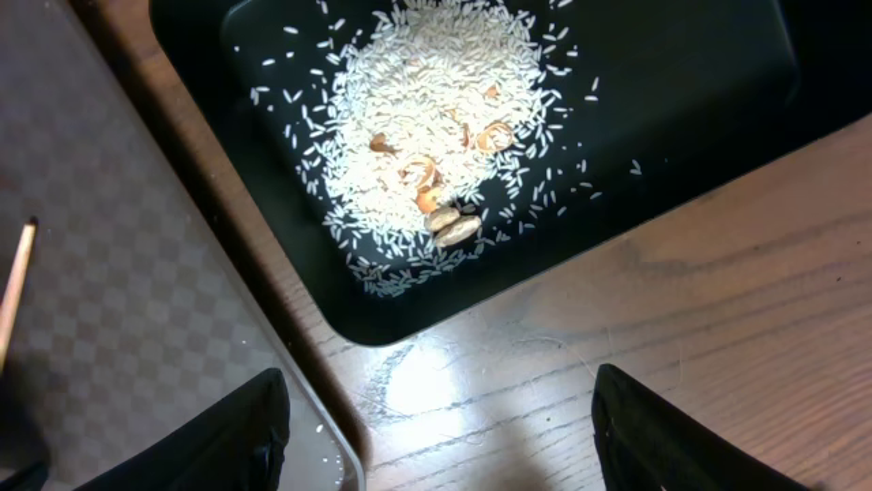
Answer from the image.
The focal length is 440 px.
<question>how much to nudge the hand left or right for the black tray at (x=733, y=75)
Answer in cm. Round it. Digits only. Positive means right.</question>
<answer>+15</answer>
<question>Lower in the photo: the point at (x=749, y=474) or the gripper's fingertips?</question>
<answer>the point at (x=749, y=474)</answer>
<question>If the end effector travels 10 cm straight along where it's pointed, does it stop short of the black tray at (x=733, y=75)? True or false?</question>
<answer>true</answer>
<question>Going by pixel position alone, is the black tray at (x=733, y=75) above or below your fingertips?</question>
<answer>above</answer>
